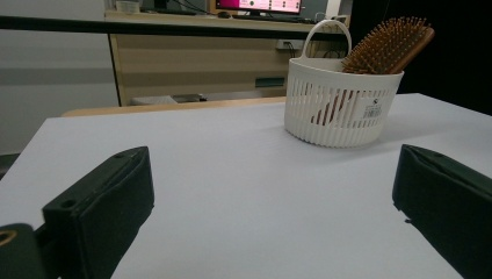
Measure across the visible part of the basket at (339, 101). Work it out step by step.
True span ≈ 14.3 cm
Opposite edges: (289, 68), (389, 107)
Apparent span = √((389 − 289)² + (107 − 68)²) = 107 px
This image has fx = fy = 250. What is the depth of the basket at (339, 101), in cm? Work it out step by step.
Distance = focal length × true span ÷ apparent span = 250 × 14.3 ÷ 107 = 33.4 cm
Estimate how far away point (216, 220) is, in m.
0.21
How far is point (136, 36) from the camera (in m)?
1.23
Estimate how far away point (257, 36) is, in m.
1.16
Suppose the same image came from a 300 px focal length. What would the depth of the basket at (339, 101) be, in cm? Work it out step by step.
Distance = focal length × true span ÷ apparent span = 300 × 14.3 ÷ 107 = 40.1 cm
